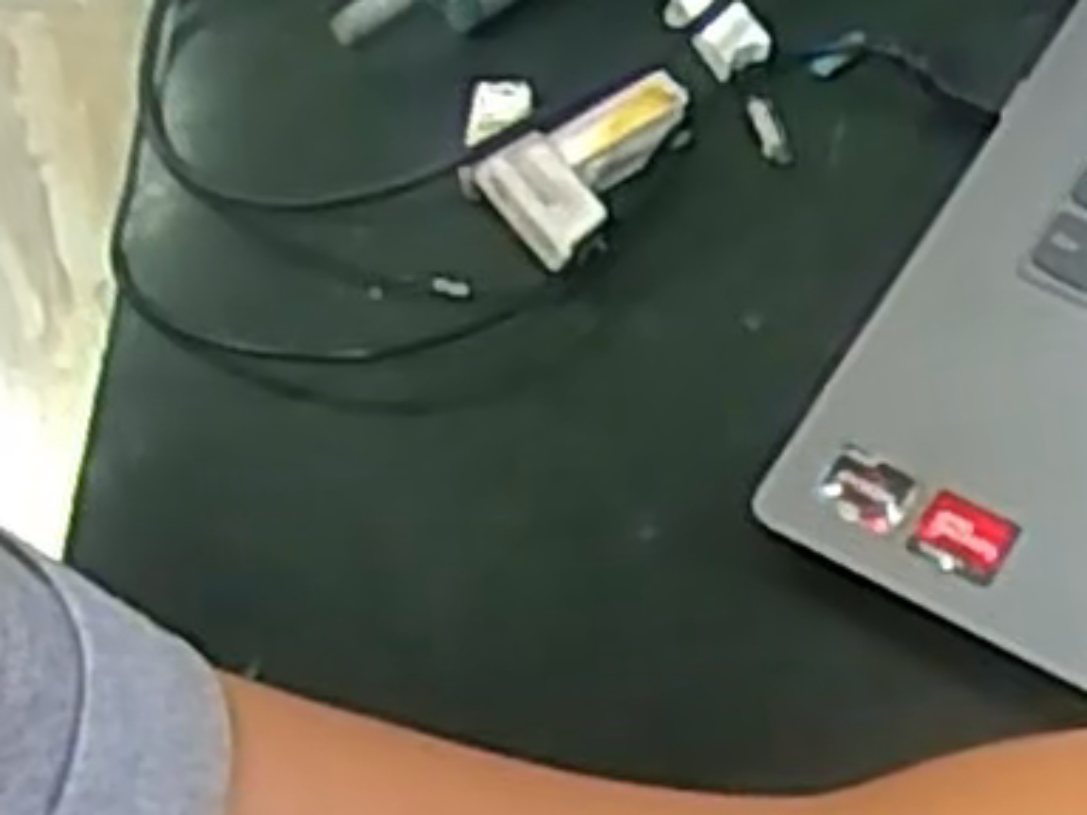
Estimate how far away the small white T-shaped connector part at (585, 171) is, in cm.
48.6
